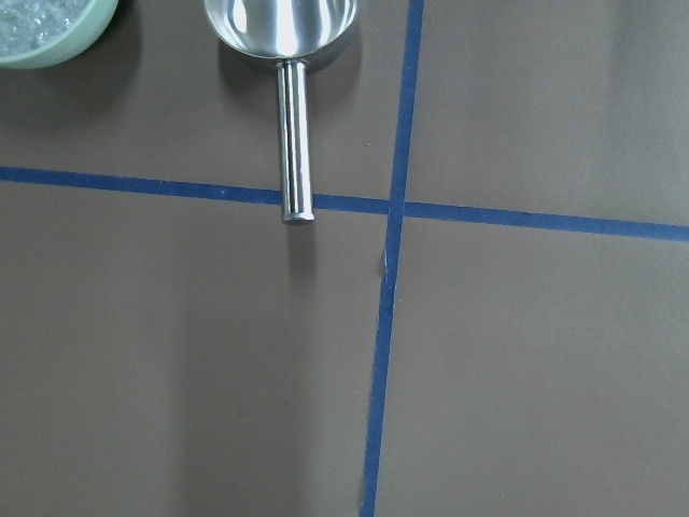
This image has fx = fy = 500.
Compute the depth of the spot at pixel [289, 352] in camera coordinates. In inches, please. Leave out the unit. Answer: 13.3
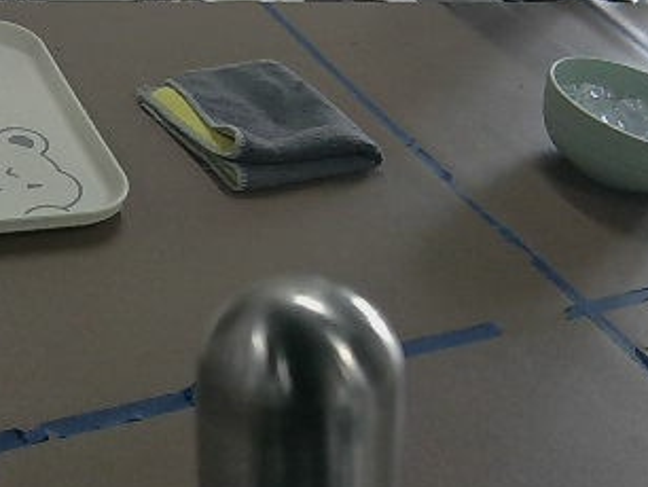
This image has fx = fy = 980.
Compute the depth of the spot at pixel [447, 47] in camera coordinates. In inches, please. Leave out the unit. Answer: 34.4
